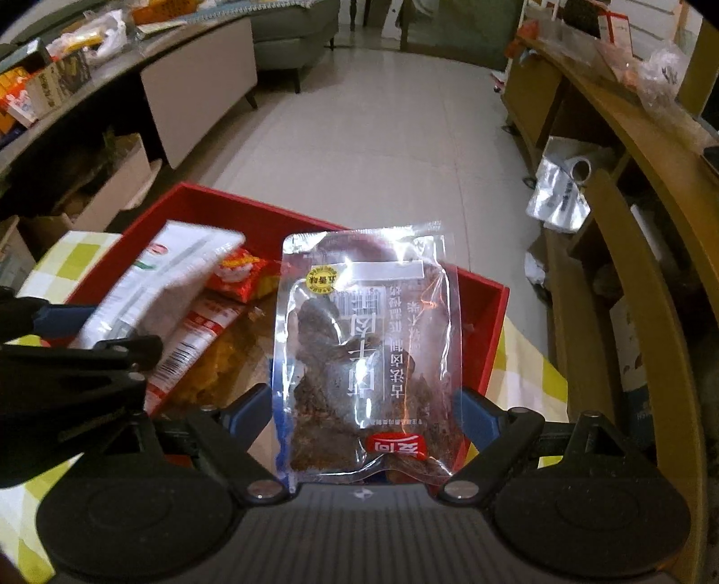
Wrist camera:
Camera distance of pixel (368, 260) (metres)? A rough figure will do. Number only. 0.15
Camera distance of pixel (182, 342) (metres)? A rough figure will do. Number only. 0.18
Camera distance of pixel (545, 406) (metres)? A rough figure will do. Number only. 0.25
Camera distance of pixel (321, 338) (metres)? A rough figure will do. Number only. 0.14
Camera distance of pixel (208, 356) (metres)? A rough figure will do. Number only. 0.21
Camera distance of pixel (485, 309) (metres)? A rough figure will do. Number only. 0.21
